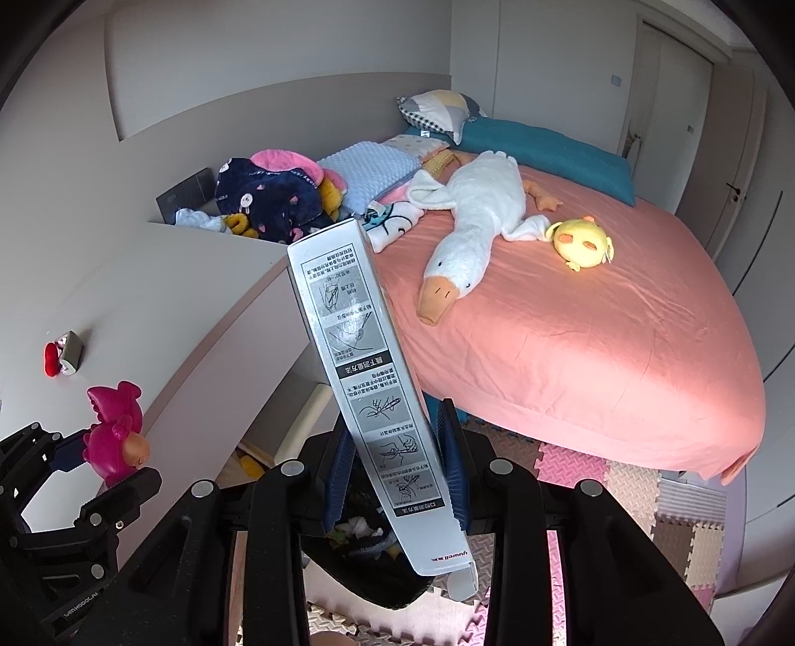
**Question:** check: width of the printed cardboard box < 0.5 inches? True or false?
**Answer:** false

**Question:** Can you tell how far the printed cardboard box is from the camera? Use inches. Digits only.
**Answer:** 4

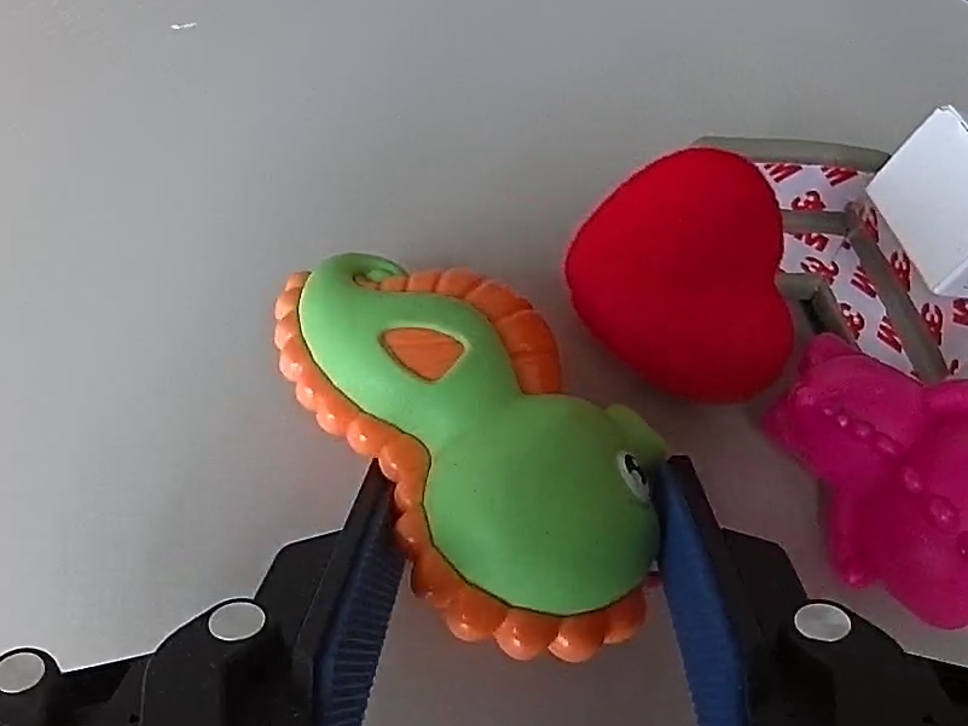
**Question:** check: width of the red heart < 2 inches? True or false?
**Answer:** true

**Question:** Can you tell how far the red heart is from the camera? Use inches. Digits only.
**Answer:** 5

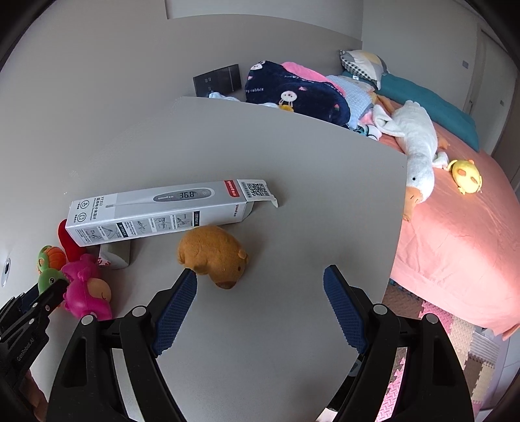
**Question:** check: width of the brown plush animal < 3 inches? True or false?
**Answer:** true

**Question:** Can you tell how far the white thermometer box is from the camera? Use inches. Digits only.
**Answer:** 5

